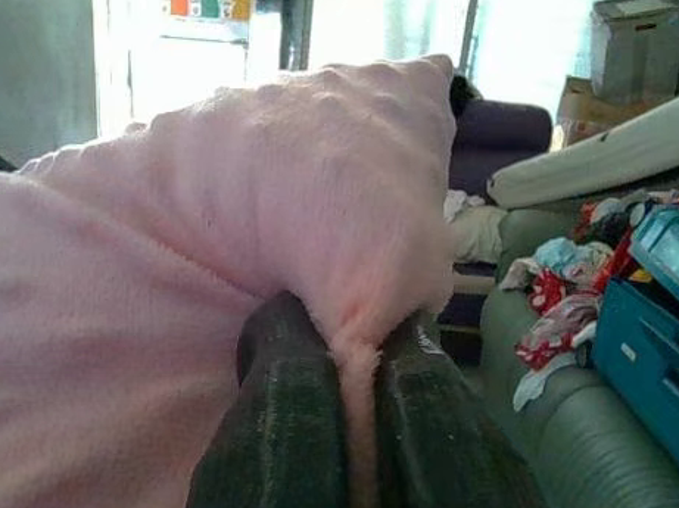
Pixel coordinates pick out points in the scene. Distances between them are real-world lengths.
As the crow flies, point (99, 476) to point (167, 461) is 10 millimeters.
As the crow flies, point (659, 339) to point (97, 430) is 930 millimeters.
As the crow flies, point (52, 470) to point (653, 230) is 1033 millimeters.
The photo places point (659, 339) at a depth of 879 millimeters.
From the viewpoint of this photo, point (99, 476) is 86 millimeters away.
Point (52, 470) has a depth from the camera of 86 millimeters.
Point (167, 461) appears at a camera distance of 90 millimeters.
